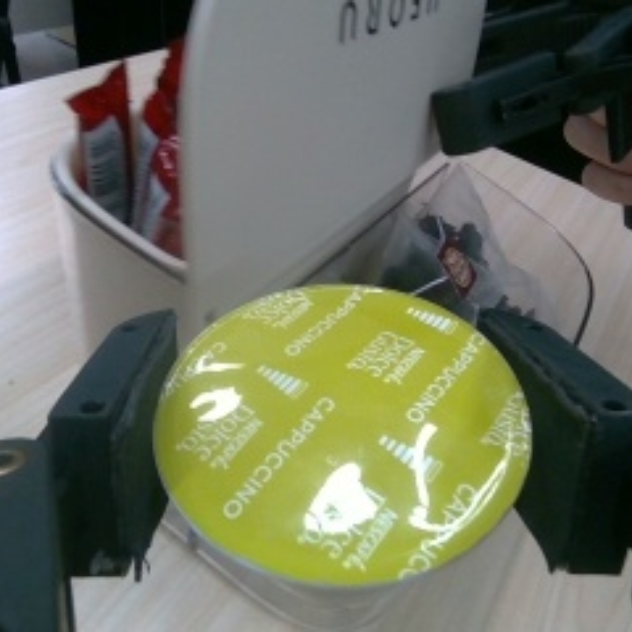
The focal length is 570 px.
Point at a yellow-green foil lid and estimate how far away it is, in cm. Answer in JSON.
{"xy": [343, 427], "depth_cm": 7.4}
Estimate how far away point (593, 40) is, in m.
0.183
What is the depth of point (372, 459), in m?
0.072
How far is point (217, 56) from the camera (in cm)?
10.4
